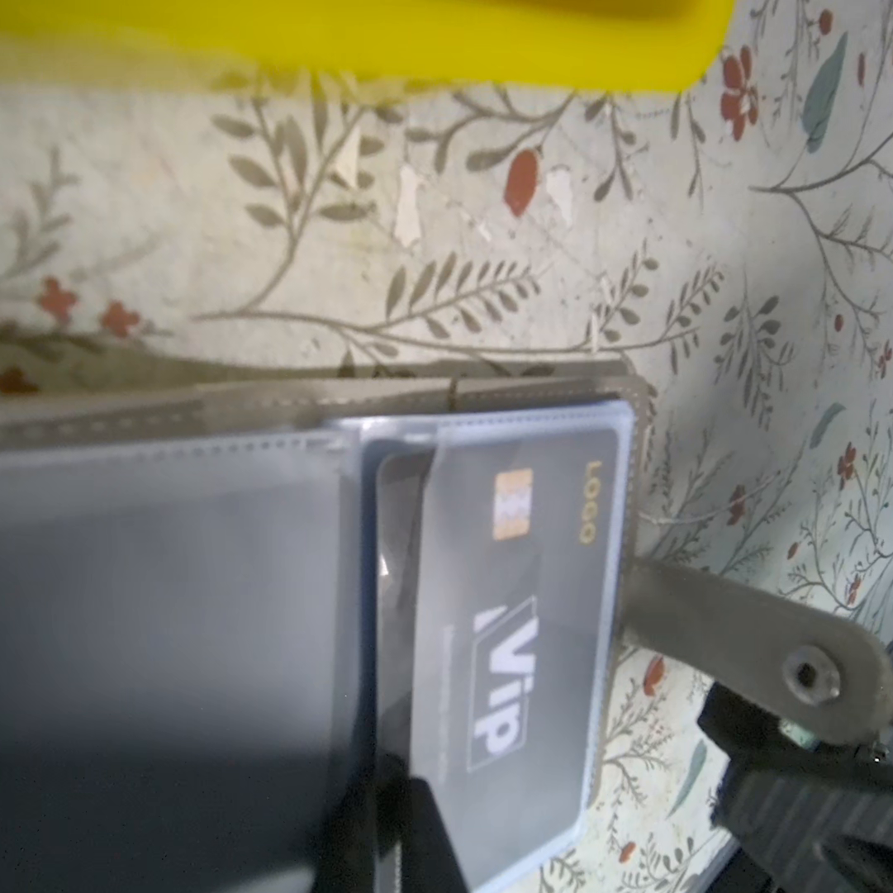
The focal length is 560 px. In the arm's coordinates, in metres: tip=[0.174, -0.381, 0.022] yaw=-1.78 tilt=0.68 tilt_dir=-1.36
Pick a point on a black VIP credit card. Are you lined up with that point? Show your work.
Black VIP credit card: pixel (509, 514)
Going straight down, the gripper lands at: (351, 787)
Offset right in the image ~ 0.025 m
Offset up in the image ~ 0.046 m
Image right, in the arm's axes = (cos(yaw), sin(yaw)) = (cos(-1.78), sin(-1.78)) = (-0.208, -0.978)
Image up, in the arm's axes = (-sin(yaw), cos(yaw)) = (0.978, -0.208)
Move = offset right * image right + offset up * image up = 0.025 * (-0.208, -0.978) + 0.046 * (0.978, -0.208) = (0.040, -0.034) m
New position = tip + move = (0.174, -0.381) + (0.040, -0.034) = (0.214, -0.415) m
Distance to move = sqrt(0.040**2 + (-0.034)**2) = 0.052 m
Lined up (within 0.02 m)? 0.052 >= 0.02, so no
